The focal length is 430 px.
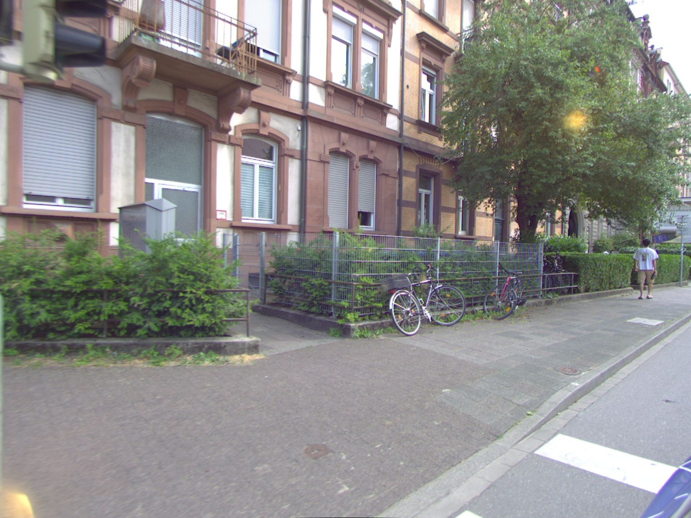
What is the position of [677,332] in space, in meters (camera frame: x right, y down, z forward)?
(6.13, 1.31, 7.89)

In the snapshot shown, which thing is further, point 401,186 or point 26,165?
point 401,186

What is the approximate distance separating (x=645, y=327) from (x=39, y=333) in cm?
959

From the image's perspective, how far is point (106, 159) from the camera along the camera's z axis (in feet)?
26.0

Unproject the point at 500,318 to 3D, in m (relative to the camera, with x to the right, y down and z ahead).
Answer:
(2.99, 1.10, 8.26)

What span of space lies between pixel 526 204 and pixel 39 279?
11.4 m

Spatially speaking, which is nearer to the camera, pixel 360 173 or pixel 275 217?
pixel 275 217

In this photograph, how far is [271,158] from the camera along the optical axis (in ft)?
35.3

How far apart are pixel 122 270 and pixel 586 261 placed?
456 inches

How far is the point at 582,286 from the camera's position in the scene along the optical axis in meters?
12.0

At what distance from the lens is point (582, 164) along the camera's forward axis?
31.5ft

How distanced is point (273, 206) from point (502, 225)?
12567 mm

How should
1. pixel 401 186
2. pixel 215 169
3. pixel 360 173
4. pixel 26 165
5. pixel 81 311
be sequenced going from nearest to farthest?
1. pixel 81 311
2. pixel 26 165
3. pixel 215 169
4. pixel 360 173
5. pixel 401 186

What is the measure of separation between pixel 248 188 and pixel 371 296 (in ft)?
16.8

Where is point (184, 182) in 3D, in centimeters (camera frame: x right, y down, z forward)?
(-346, -159, 921)

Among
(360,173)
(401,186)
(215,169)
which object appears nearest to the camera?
(215,169)

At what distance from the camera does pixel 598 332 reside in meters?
7.29

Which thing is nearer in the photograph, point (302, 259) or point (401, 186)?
point (302, 259)

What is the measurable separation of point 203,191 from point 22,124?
331 cm

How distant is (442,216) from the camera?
614 inches

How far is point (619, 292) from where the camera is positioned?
44.2 feet

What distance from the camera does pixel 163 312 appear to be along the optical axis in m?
5.48

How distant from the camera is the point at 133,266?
5.43 meters
